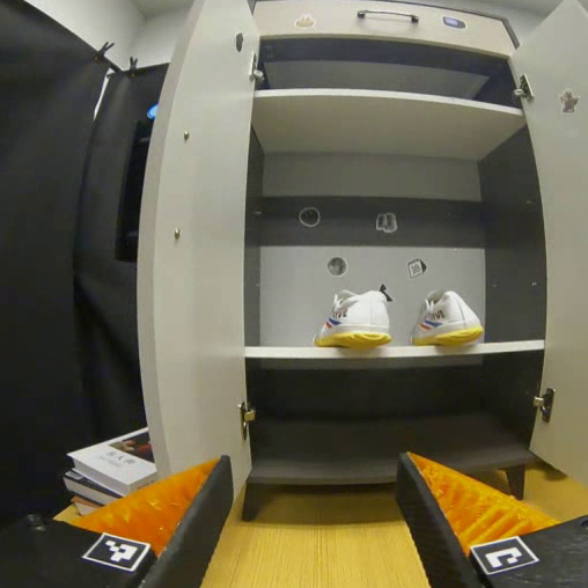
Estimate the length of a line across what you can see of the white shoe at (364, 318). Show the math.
Physical size ≈ 7.5 cm
Edges: (327, 320), (388, 318)
Size in pixels = √((388 − 327)² + (320 − 318)²) = 61 px
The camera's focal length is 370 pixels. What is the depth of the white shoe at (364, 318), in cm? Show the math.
Depth = focal length × physical size / size in pixels = 370 × 7.5 / 61 = 45.5 cm
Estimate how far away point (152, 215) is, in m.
0.233
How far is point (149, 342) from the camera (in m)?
0.235
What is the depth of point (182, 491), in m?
0.110
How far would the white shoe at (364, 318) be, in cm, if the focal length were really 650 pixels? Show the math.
Depth = focal length × physical size / size in pixels = 650 × 7.5 / 61 = 79.9 cm
